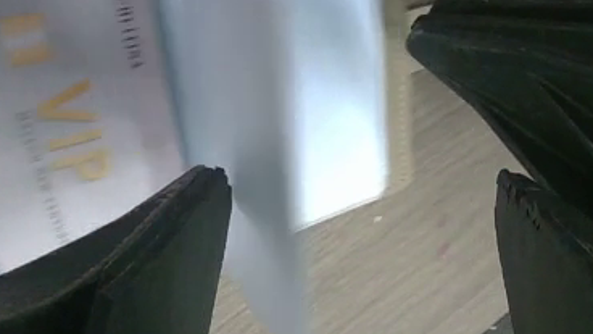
> The pale grey-white credit card sits on which side of the fingers, left or right?
From what I can see, left.
> How far in front of the end effector tip, along its axis, is the pale grey-white credit card?
1.6 cm along the approach axis.
